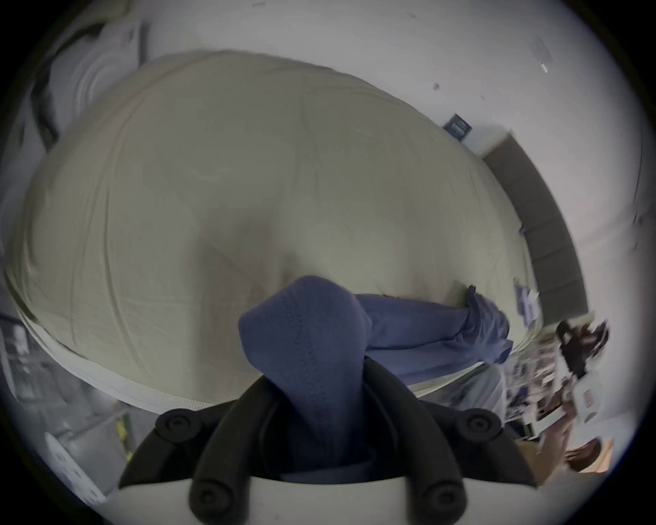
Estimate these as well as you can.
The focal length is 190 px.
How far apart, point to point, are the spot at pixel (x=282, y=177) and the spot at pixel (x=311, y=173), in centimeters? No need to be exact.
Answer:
About 5 centimeters.
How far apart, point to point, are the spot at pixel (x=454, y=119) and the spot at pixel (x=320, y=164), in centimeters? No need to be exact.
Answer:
About 117 centimeters.
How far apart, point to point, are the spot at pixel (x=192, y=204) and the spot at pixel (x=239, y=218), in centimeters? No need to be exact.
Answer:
About 8 centimeters.
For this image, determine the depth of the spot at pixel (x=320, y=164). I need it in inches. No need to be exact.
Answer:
It's 13 inches away.
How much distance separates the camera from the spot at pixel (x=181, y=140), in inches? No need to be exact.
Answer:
That's 11 inches.
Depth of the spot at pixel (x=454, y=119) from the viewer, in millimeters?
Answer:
816 millimeters from the camera.
